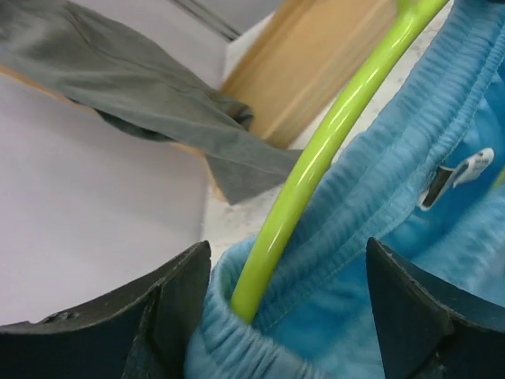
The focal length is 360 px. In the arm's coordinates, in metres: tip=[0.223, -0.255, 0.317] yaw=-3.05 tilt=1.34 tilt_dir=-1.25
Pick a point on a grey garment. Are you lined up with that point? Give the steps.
Grey garment: pixel (87, 57)
Where the gripper would land if it went straight down: (503, 301)
Offset right in the image ≈ -0.302 m
Offset up in the image ≈ 0.286 m
Image right, in the arm's axes = (cos(yaw), sin(yaw)) = (cos(-3.05), sin(-3.05)) = (-0.996, -0.091)
Image up, in the arm's axes = (-sin(yaw), cos(yaw)) = (0.091, -0.996)
Move = offset right * image right + offset up * image up = -0.302 * (-0.996, -0.091) + 0.286 * (0.091, -0.996) = (0.327, -0.257) m
New position = tip + move = (0.223, -0.255) + (0.327, -0.257) = (0.550, -0.512) m
Distance to move = sqrt(0.327^2 + (-0.257)^2) = 0.416 m
Lined up (within 0.02 m)? 0.416 >= 0.02, so no
